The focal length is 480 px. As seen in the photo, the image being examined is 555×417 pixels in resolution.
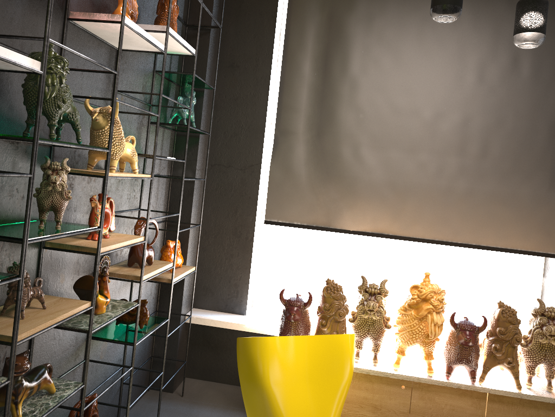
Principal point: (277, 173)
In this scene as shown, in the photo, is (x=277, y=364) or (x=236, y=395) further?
(x=236, y=395)

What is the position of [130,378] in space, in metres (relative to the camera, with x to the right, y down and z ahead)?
(-0.78, 1.08, 2.54)

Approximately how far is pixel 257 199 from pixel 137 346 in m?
1.37

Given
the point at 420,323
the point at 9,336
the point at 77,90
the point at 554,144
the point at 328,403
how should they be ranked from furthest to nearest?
the point at 554,144
the point at 420,323
the point at 328,403
the point at 77,90
the point at 9,336

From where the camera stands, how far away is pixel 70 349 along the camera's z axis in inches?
95.7

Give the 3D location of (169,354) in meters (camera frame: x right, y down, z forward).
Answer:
(-0.80, 1.35, 3.58)

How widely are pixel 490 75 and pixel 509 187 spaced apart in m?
0.85

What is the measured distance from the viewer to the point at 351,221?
370 cm

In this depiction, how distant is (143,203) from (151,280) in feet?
2.05

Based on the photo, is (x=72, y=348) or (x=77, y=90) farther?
(x=72, y=348)

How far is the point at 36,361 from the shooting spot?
215cm

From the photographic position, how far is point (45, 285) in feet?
7.08

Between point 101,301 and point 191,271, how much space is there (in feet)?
3.89

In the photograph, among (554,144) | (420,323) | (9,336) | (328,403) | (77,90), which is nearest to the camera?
(9,336)

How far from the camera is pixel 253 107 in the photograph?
384 cm

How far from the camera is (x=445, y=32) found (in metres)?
3.65

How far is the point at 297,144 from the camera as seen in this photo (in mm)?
3783

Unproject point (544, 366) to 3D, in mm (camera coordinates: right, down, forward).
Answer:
(1665, 1200, 2984)

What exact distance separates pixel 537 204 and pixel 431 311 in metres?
1.30

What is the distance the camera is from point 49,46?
176 cm

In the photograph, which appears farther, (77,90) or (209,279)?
(209,279)

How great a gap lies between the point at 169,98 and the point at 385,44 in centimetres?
186

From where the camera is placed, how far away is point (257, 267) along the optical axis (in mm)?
4091
